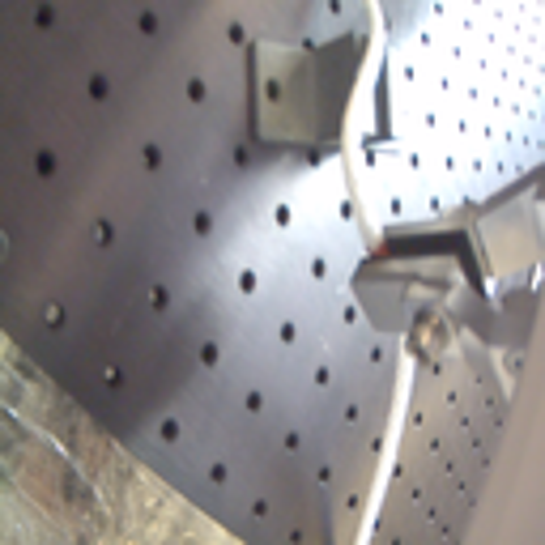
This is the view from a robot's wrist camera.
the point at (240, 325) behind the point at (6, 210) (depth) (centimeters):
5.0
the point at (530, 36) behind the point at (325, 176) (depth) (centimeters):
13.8
the point at (466, 483) behind the point at (36, 508) (depth) (centimeters):
13.1
